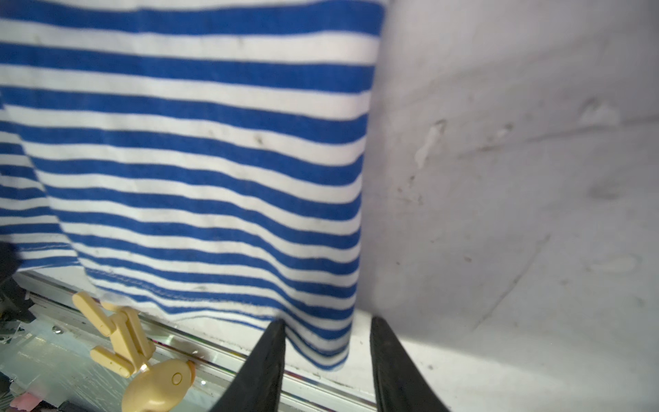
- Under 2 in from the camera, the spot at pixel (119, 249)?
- no
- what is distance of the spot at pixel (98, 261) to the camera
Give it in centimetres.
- I'd estimate 9.1 cm.
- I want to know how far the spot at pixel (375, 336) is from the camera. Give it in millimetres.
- 84 mm from the camera.
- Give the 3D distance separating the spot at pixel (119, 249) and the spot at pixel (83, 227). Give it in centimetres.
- 1.3 cm or so.
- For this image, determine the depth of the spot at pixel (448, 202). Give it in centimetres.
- 6.4 cm, roughly.
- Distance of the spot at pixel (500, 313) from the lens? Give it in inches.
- The camera is 3.0 in from the spot at pixel (500, 313).
